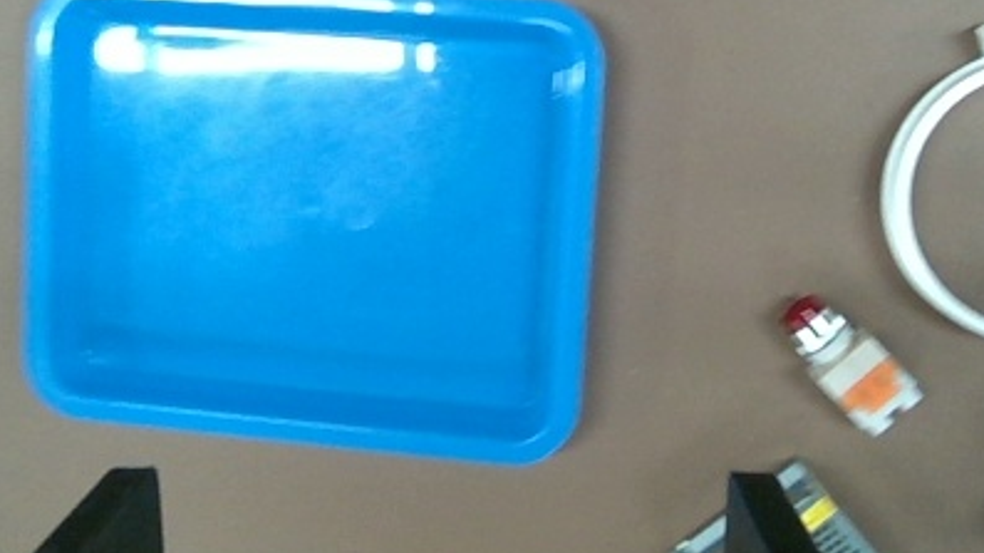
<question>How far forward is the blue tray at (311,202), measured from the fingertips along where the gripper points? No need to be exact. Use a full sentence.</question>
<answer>The fingertips would draw even with the blue tray after a forward move of 42 centimetres.</answer>
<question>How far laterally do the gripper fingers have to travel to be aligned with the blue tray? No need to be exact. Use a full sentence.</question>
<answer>The lateral shift required before the jaws line up with the blue tray is 11 centimetres to the left.</answer>
